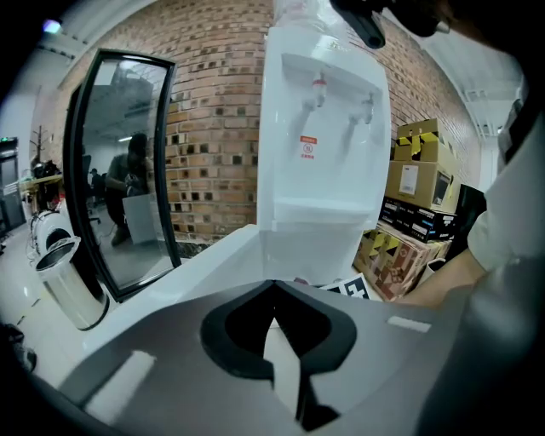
Q1. Looking at this photo, what's the depth of the surface at <192, 281>? [cm] Return JSON.
A1. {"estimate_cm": 11.7}

Q2. Looking at this photo, what's the depth of the brick wall at <213, 128>? [cm] Return JSON.
A2. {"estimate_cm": 51.0}

Q3. Looking at this photo, what's the depth of the open door at <196, 272>? [cm] Return JSON.
A3. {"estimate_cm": 12.3}

Q4. Looking at this photo, what's the depth of the surface at <238, 118>? [cm] Return JSON.
A4. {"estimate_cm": 50.4}

Q5. Looking at this photo, what's the depth of the surface at <204, 238>? [cm] Return JSON.
A5. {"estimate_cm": 69.2}

Q6. Looking at this photo, what's the depth of the surface at <197, 108>? [cm] Return JSON.
A6. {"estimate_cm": 46.4}

Q7. At what distance from the camera does the surface at <216, 133> appear? [cm] Return JSON.
A7. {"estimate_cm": 52.0}

